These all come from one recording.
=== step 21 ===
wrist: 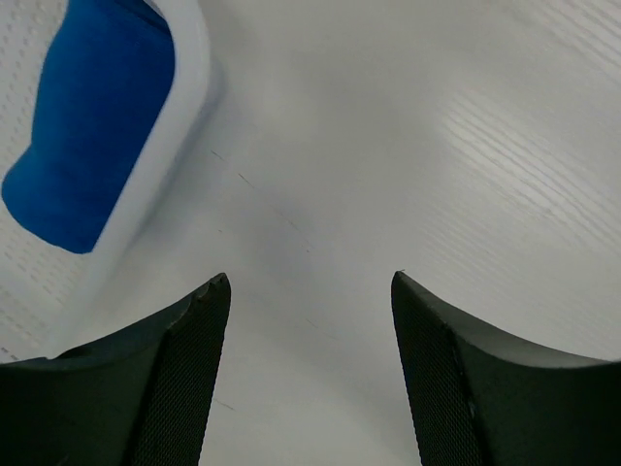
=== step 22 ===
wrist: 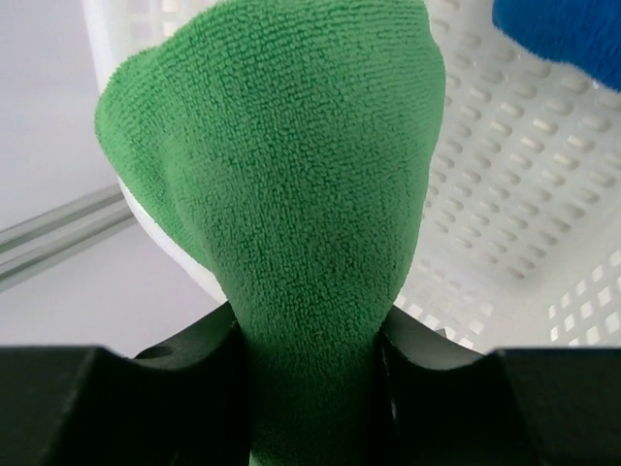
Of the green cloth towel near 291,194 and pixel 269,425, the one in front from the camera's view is the green cloth towel near 291,194.
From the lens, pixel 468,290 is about 24.5 centimeters away.
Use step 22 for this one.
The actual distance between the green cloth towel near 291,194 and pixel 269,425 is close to 6.0 centimeters.
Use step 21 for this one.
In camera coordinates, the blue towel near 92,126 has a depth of 21.2 centimeters.
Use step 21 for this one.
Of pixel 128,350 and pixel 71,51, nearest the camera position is pixel 128,350.
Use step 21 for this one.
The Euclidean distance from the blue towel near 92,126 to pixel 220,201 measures 8.9 centimeters.
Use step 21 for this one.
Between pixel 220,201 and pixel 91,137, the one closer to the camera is pixel 91,137.
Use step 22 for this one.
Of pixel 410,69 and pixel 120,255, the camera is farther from pixel 120,255.
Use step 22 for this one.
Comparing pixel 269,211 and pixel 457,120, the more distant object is pixel 457,120.
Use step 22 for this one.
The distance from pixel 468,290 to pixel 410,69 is 19.5 centimeters.
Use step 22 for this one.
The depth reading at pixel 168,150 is 7.8 centimeters.
